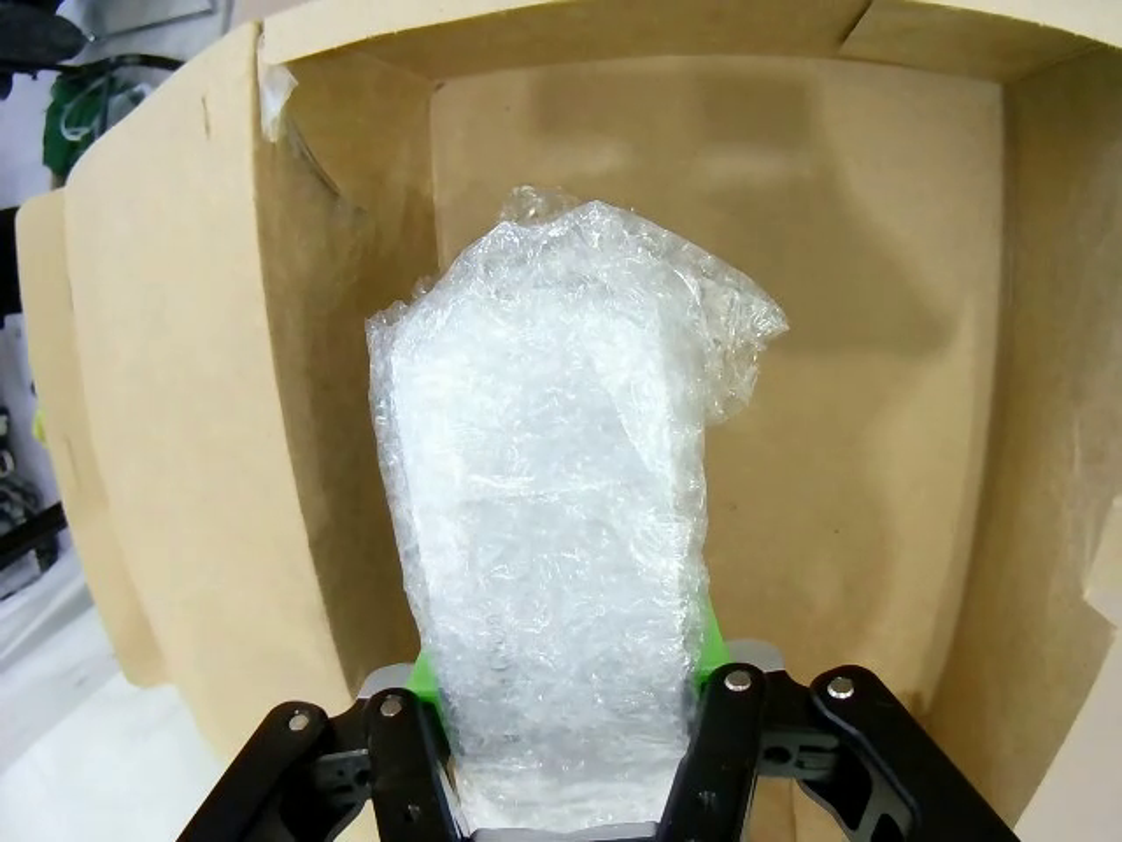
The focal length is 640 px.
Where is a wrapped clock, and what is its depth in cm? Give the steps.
Position in the image: (542, 581)
Opposite edges: (382, 475), (701, 552)
Size in pixels = sqrt((701 - 382)**2 + (552 - 475)**2) = 328 px
Real size ~ 5.5 cm
Distance = focal length * real size / size in pixels = 640 * 5.5 / 328 = 10.7 cm
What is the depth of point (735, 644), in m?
0.117
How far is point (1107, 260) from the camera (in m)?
0.105
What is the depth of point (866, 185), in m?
0.161
